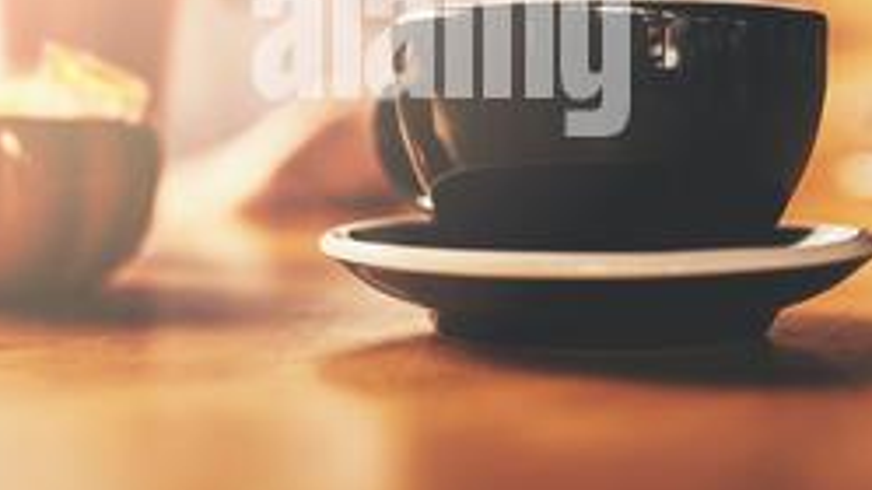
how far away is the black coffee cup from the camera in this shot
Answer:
58.3 centimeters
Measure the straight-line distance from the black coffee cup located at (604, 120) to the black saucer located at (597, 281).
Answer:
5.4 centimeters
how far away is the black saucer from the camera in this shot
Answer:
54.7 centimeters
